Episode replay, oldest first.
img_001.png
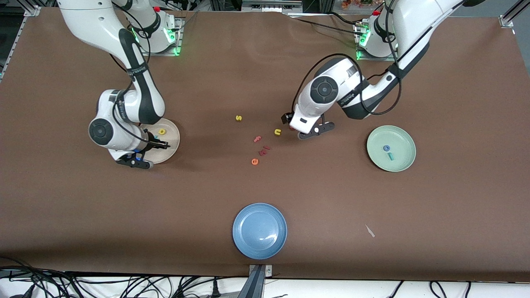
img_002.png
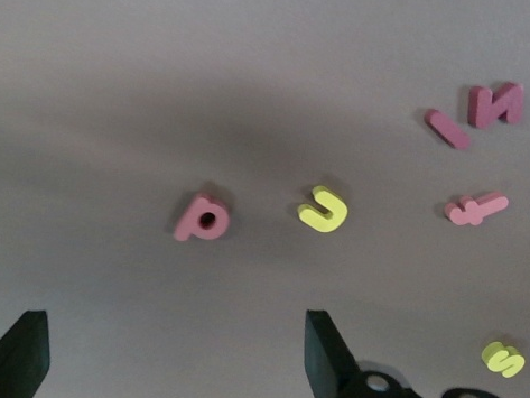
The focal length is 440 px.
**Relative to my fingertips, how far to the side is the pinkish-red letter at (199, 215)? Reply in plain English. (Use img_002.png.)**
I'd say 0.7cm right.

